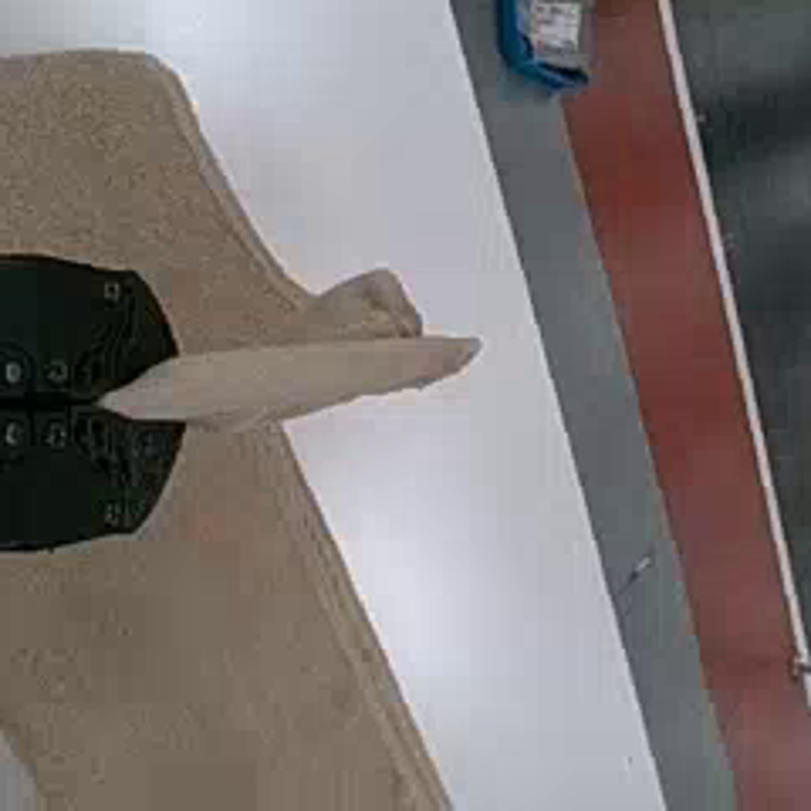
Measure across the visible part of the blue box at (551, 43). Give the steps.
True size ≈ 23.4 cm
Edge pixels: (501, 43), (586, 43)
Apparent size = 586 - 501 = 85 px
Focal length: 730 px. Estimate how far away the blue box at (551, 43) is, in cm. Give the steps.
Depth = focal length × true size / apparent size = 730 × 23.4 / 85 = 201.0 cm
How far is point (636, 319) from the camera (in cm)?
246.3
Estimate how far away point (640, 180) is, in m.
2.511
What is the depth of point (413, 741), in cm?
42.8
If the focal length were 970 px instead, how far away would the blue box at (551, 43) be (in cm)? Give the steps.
Depth = focal length × true size / apparent size = 970 × 23.4 / 85 = 267.0 cm
